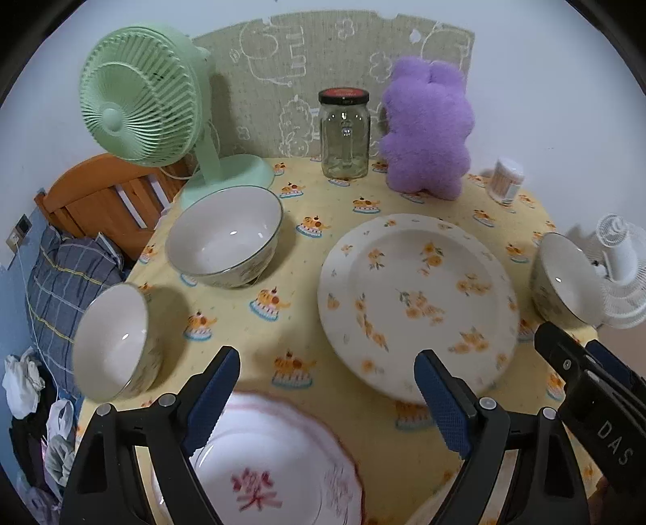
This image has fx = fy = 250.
**Question:** Which of the spot at column 159, row 259 and the spot at column 250, row 108 is at the greater distance from the camera?
**Answer:** The spot at column 250, row 108

**Question:** Which of the spot at column 439, row 205 and the spot at column 282, row 276 is at the greater distance from the camera?
**Answer:** The spot at column 439, row 205

**Question:** Which of the spot at column 408, row 422 and the spot at column 367, row 176 is at the greater distance from the camera?
**Answer:** The spot at column 367, row 176

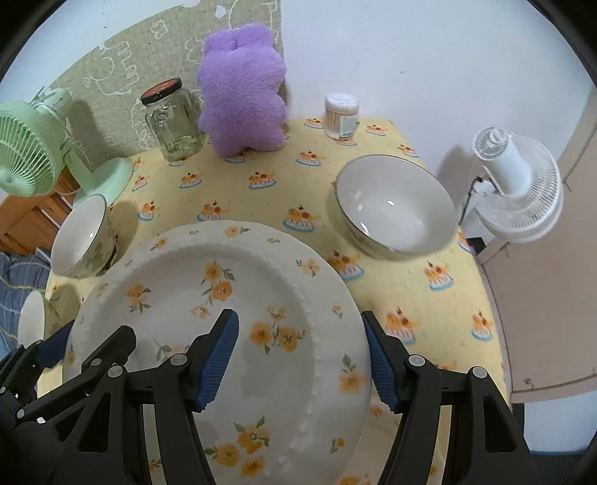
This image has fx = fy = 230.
**Question:** Which of the spot at column 373, row 426 and the spot at column 471, row 146 is at the greater distance from the camera?
**Answer:** The spot at column 471, row 146

**Question:** Which of the spot at column 376, row 245 and the spot at column 252, row 448 is at the greater distance from the camera?
**Answer:** The spot at column 376, row 245

**Question:** Which of the spot at column 184, row 240 and the spot at column 158, row 218 is at the greater distance from the camera?
**Answer:** The spot at column 158, row 218

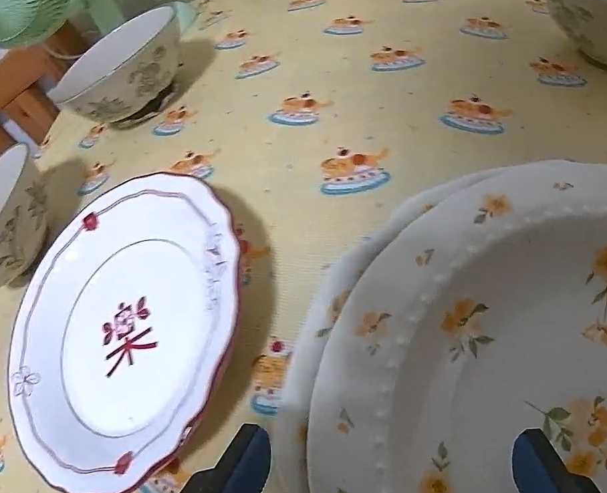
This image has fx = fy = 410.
**Question:** Which of the spot at column 605, row 492 and the spot at column 503, row 85 is at the greater distance from the camera?
**Answer:** The spot at column 503, row 85

**Question:** Which of the spot at column 167, row 293 and the spot at column 525, row 359 is at the greater distance from the camera?
**Answer:** The spot at column 167, row 293

**Question:** Which of the spot at column 182, row 300 and the spot at column 474, row 478 is at the greater distance from the camera?
**Answer:** The spot at column 182, row 300

